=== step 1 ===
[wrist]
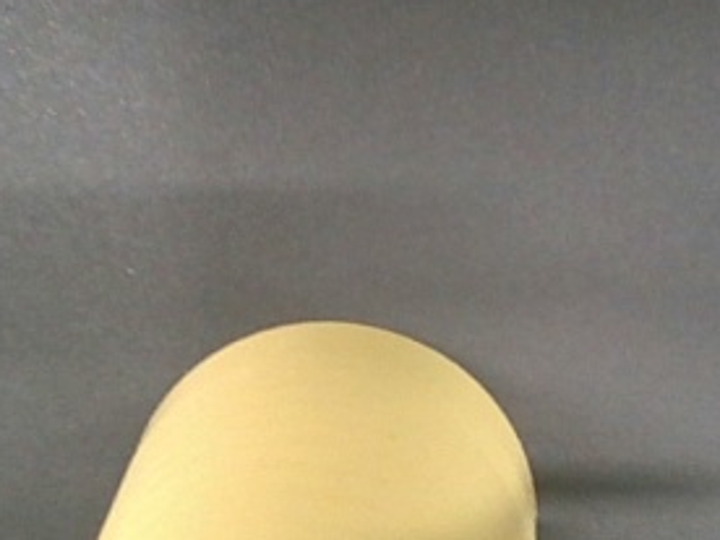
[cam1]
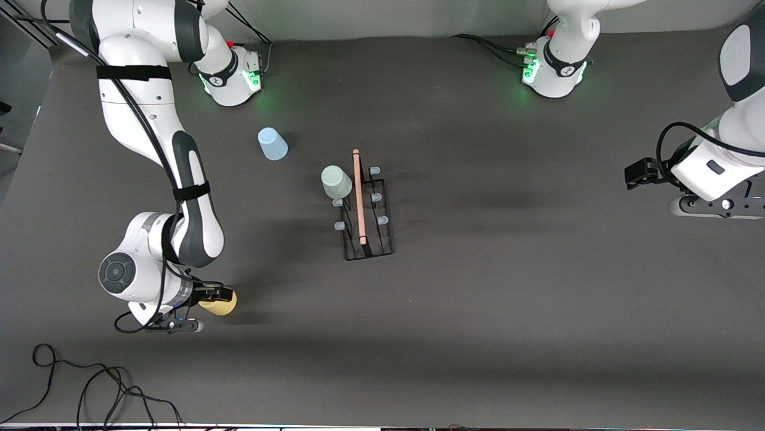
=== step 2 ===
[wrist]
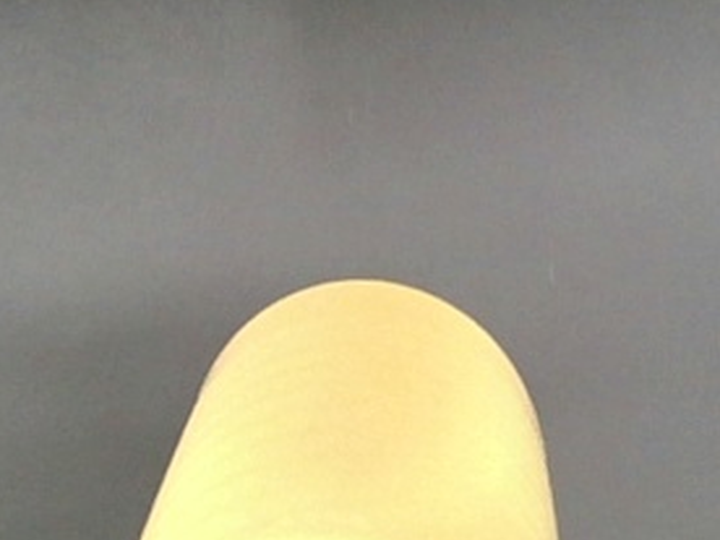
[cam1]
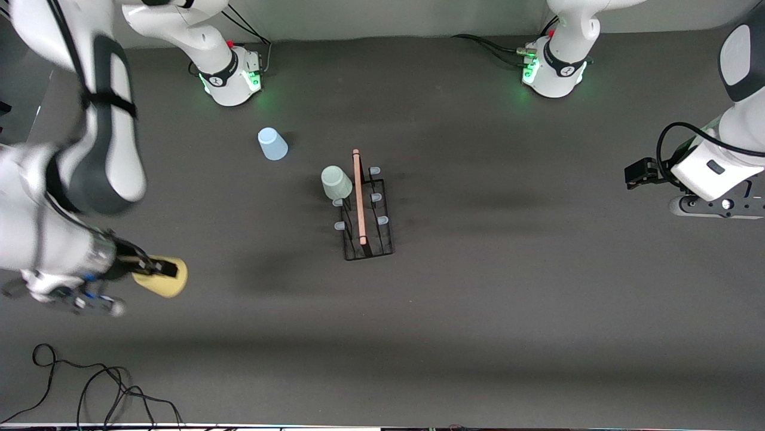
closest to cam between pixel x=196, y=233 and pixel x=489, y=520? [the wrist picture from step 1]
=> Pixel x=489, y=520
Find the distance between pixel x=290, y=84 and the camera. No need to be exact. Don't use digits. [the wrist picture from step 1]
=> Eighteen centimetres
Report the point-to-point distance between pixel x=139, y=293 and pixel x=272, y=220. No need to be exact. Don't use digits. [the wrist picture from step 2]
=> Seven centimetres
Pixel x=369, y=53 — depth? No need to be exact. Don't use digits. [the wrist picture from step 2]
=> Forty-two centimetres
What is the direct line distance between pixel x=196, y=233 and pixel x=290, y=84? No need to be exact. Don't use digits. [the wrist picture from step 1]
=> Three centimetres
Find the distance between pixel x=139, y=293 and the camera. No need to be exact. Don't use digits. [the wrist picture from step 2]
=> Forty-five centimetres
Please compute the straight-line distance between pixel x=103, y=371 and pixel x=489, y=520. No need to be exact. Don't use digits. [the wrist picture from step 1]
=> Eight centimetres
